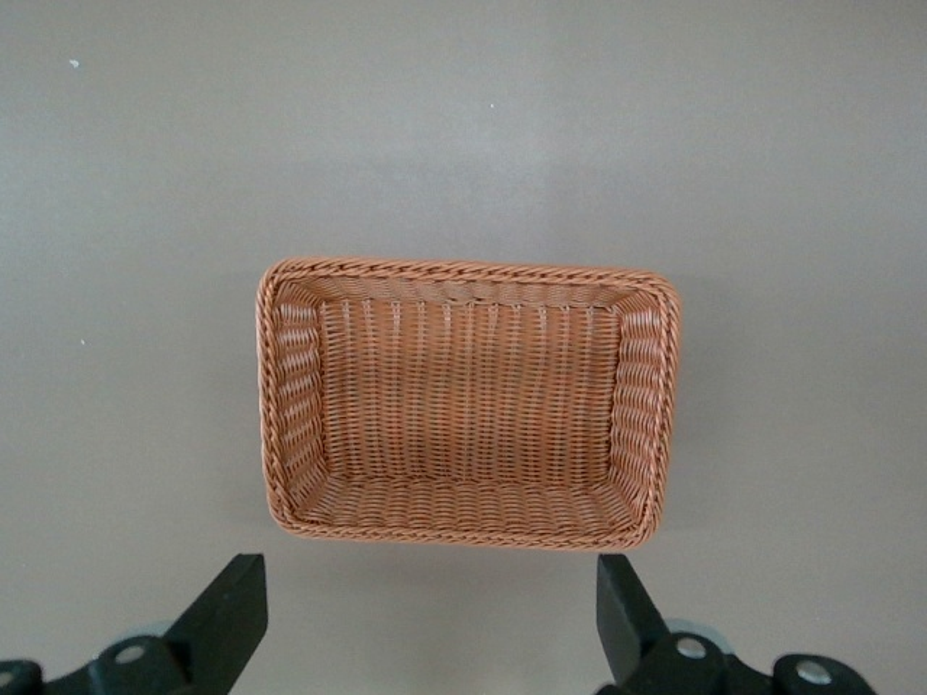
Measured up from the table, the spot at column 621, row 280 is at 2.4 inches.
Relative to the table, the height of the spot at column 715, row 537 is 0.0 inches.
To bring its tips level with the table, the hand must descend 14.4 inches.
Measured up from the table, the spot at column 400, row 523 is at 2.0 inches.
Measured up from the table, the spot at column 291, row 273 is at 2.5 inches.
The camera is 20.3 inches above the table.
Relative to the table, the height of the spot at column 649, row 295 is 2.3 inches.
